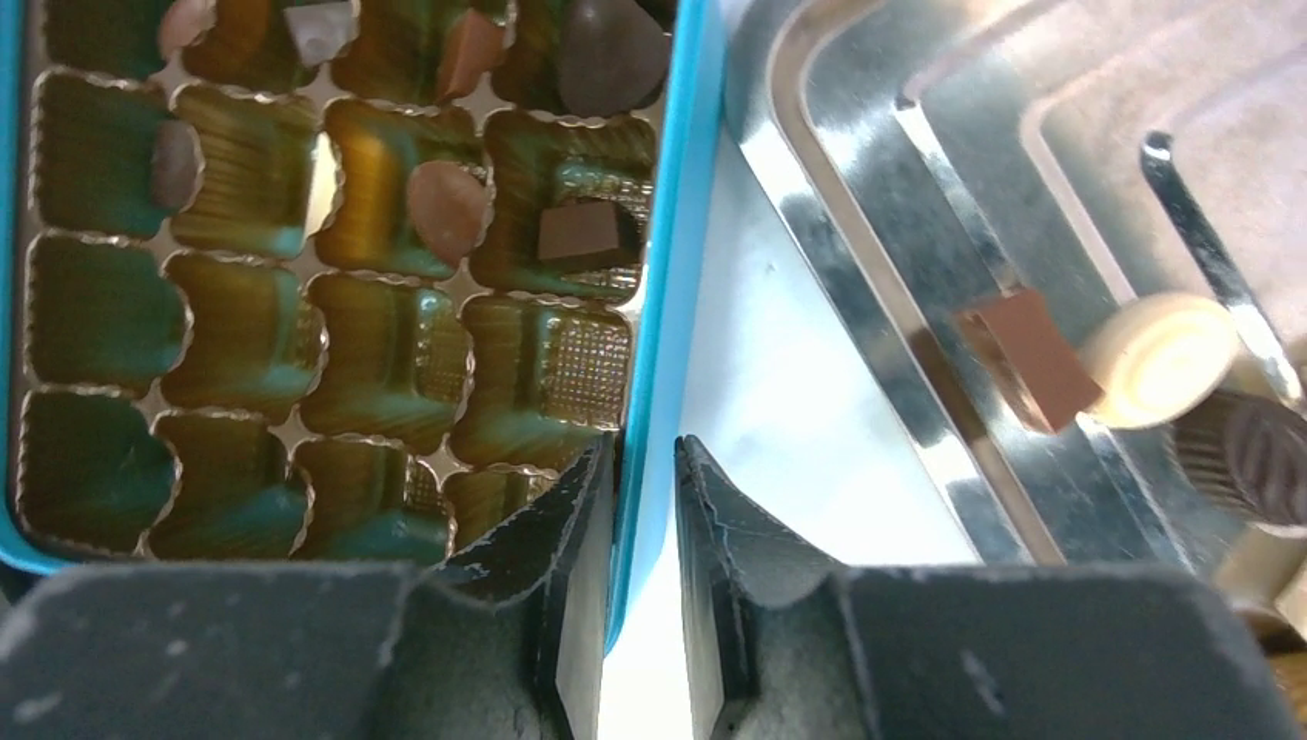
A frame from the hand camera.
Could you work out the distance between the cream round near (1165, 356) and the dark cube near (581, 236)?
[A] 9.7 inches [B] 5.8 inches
B
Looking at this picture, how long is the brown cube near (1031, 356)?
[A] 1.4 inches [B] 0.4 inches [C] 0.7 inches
A
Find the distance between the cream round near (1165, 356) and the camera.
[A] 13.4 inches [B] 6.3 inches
B
